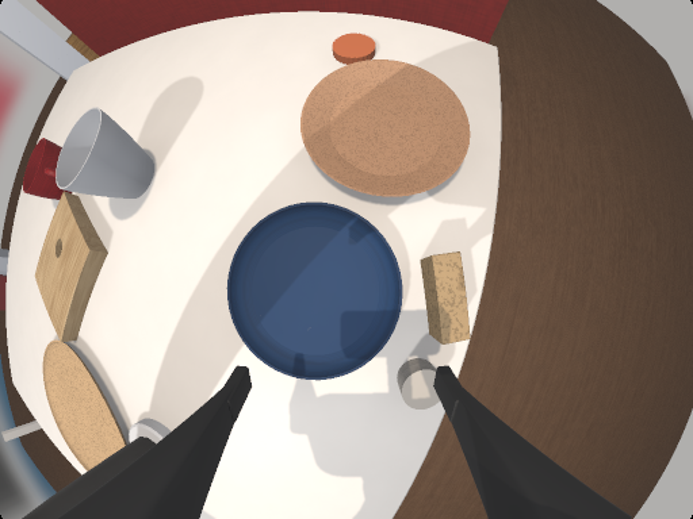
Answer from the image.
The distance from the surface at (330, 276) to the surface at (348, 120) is 0.144 m.
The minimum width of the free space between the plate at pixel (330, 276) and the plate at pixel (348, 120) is 0.016 m.
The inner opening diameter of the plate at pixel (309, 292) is 0.137 m.
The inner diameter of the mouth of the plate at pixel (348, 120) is 0.149 m.
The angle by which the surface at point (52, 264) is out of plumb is 89 degrees.
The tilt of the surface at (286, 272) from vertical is 90 degrees.
